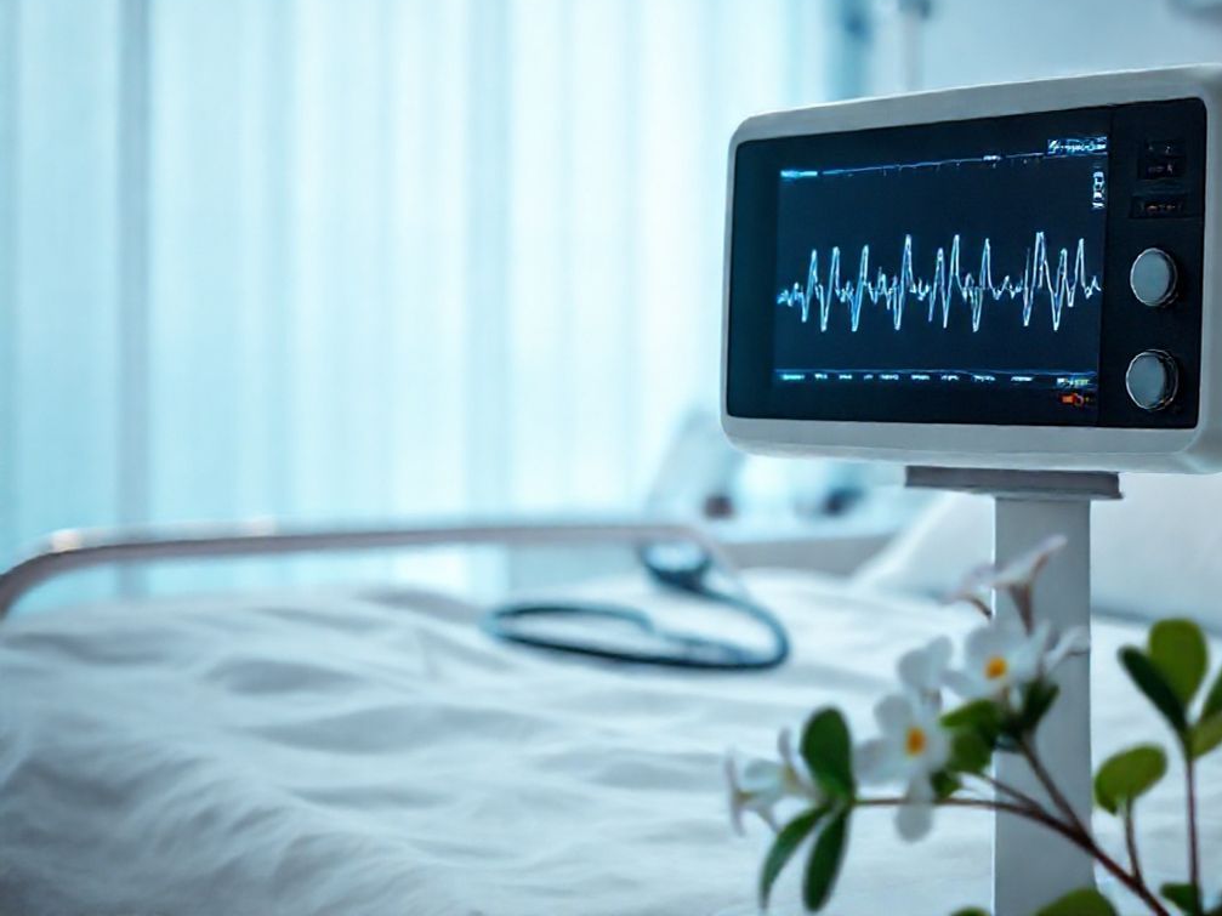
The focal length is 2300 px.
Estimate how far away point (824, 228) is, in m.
1.185
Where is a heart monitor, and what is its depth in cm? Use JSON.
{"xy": [1033, 276], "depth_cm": 108.7}
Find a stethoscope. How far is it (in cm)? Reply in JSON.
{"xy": [672, 644], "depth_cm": 198.3}
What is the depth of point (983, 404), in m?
1.106
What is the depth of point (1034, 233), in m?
1.089
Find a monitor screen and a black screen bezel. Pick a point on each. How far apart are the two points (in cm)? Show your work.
Monitor screen: pixel (924, 272), depth ~ 111.5 cm
Black screen bezel: pixel (978, 137), depth ~ 110.0 cm
Gap across the image ~ 6.8 cm
Depth gap = 111.5 - 110.0 = 1.5 cm
Total distance = sqrt(gap across the image**2 + depth gap**2) = sqrt(6.8**2 + 1.5**2) = 7.0 cm
